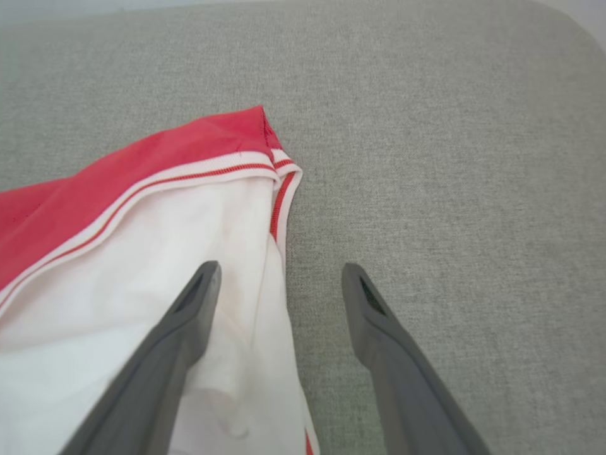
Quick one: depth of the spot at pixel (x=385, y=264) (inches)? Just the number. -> 5.9
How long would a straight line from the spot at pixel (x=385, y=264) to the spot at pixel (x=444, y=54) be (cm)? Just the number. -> 16.5
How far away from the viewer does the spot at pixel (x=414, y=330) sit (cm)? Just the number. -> 13.8
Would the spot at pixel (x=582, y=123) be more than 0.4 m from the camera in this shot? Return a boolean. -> False
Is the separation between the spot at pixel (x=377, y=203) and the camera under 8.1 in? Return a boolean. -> True
